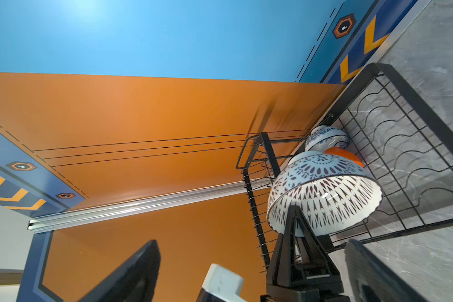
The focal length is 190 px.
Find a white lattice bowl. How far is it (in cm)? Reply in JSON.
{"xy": [342, 192], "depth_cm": 22.1}
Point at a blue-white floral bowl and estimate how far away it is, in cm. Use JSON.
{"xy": [326, 137], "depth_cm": 45.1}
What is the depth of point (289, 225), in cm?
21.4
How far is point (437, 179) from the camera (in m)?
0.34
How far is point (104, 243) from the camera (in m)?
0.70
